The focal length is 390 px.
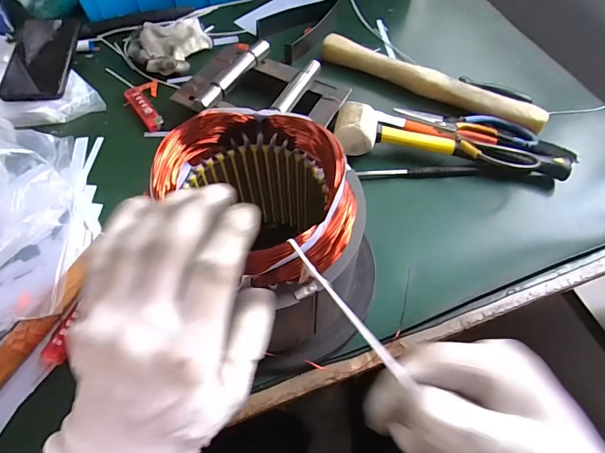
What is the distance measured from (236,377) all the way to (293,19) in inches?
22.11

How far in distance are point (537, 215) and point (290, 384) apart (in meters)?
0.35

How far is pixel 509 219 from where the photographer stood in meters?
0.46

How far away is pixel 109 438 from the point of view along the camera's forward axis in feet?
0.58

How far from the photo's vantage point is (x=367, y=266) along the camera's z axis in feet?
1.32

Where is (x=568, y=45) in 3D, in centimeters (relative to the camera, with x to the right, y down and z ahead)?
(73.5, -49.9, 104.8)

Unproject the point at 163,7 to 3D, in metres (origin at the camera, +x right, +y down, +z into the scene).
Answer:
(-0.225, -0.358, 0.643)

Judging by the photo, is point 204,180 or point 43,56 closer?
point 204,180

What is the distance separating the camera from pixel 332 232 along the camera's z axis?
0.780ft

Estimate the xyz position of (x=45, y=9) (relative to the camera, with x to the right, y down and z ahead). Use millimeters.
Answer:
(-398, -338, 621)

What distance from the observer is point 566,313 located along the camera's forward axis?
2.076 ft

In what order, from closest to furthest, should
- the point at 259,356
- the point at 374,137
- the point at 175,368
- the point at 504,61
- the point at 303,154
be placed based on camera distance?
the point at 175,368, the point at 259,356, the point at 303,154, the point at 374,137, the point at 504,61

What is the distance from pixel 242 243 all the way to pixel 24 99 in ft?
1.68

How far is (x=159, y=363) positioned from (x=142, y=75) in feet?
1.75

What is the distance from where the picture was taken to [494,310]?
0.40 m

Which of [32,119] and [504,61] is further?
[504,61]

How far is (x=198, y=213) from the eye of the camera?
18.7 cm

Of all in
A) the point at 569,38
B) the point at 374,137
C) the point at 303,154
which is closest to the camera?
the point at 303,154

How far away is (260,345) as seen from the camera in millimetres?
204

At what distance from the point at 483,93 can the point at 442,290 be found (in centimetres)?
29.1

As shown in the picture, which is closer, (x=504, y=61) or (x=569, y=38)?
(x=504, y=61)

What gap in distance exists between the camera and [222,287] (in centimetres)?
17.7

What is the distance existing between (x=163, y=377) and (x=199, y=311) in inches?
1.21
